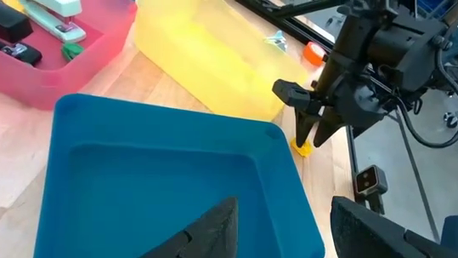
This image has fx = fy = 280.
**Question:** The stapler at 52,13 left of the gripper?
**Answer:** Yes

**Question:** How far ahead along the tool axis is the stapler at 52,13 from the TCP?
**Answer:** 299 mm

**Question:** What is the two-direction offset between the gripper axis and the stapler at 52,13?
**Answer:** Left 278 mm; up 109 mm

